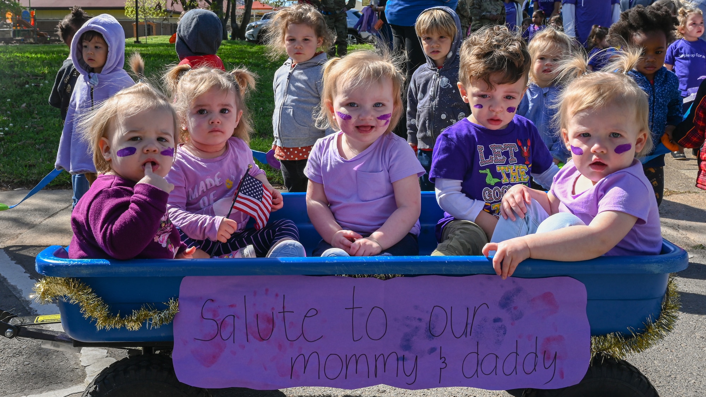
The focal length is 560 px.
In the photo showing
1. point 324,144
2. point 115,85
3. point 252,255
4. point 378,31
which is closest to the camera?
point 252,255

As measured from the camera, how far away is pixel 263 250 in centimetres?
249

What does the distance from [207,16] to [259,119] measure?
3652 millimetres

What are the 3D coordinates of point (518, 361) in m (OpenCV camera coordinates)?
(0.53, 0.53, 1.79)

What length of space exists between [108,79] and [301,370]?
2850mm

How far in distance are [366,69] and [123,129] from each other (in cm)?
98

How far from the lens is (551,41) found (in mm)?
3902

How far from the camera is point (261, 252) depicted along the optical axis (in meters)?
2.49

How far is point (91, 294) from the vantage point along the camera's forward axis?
67.7 inches

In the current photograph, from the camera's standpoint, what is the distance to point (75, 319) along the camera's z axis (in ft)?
5.86

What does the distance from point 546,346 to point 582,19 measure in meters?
5.70

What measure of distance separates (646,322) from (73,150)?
3.52m

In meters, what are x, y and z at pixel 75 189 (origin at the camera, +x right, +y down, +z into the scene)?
(-2.00, -0.06, 4.02)

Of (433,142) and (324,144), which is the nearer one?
(324,144)

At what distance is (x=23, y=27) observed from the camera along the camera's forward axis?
27.3 m

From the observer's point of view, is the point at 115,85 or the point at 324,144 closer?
the point at 324,144

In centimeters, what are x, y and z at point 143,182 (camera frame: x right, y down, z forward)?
(-67, -5, 177)

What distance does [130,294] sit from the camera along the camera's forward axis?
5.73 feet

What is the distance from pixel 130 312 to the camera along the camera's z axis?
176 cm

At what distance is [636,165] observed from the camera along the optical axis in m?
1.92

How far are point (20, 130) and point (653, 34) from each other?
24.6 feet

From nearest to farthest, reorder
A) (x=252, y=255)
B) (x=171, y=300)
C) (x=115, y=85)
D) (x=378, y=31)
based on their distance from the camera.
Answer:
1. (x=171, y=300)
2. (x=252, y=255)
3. (x=115, y=85)
4. (x=378, y=31)

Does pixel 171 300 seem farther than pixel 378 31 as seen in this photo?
No
